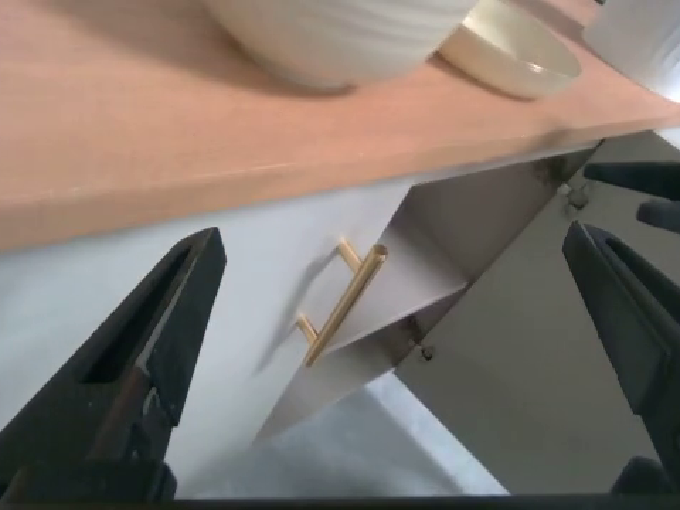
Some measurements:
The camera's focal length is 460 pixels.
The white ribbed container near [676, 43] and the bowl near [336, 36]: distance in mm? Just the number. 461
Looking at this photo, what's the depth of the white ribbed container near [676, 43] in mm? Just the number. 460
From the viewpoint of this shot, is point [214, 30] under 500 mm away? Yes
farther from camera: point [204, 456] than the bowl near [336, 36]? Yes
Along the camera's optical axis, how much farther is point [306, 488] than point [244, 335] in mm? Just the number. 505
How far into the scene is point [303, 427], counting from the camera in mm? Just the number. 933
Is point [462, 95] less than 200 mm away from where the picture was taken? No
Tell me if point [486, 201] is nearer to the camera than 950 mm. Yes
